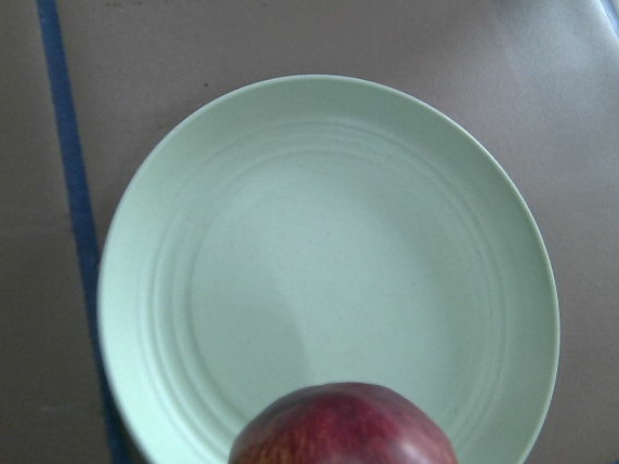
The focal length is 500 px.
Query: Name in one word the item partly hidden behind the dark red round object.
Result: Plate
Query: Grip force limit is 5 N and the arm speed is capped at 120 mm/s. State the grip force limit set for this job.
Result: 5 N
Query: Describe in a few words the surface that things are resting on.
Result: Grey-brown surface with a blue stripe
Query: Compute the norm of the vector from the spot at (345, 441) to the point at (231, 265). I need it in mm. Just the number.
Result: 140
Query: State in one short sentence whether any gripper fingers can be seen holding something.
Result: No gripper fingers can be seen in the photo.
